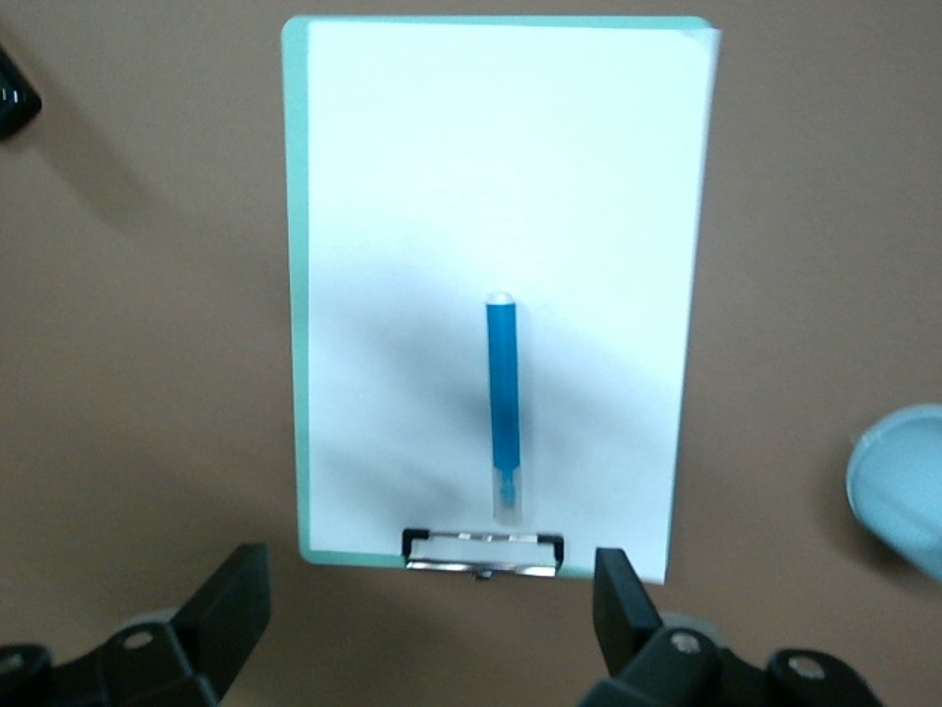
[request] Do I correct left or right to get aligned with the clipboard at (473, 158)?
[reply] right
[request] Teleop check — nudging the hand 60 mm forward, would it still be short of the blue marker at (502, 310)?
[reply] yep
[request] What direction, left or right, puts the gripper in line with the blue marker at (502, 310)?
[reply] right
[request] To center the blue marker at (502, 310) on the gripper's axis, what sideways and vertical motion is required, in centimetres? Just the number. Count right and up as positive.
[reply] 2.7, 6.7
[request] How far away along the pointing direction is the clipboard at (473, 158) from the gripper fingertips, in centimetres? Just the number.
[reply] 15.8
